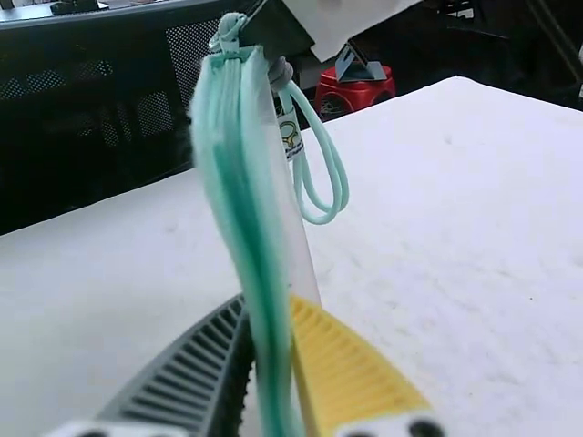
straight-line distance the surface at x=532, y=176 to the surface at x=363, y=257: 9 inches
the surface at x=532, y=176 compared to the surface at x=282, y=316, nearer: the surface at x=282, y=316
range to the surface at x=363, y=257: 14 inches
range to the surface at x=419, y=61: 61 inches
the surface at x=51, y=67 distance to camera: 18 inches
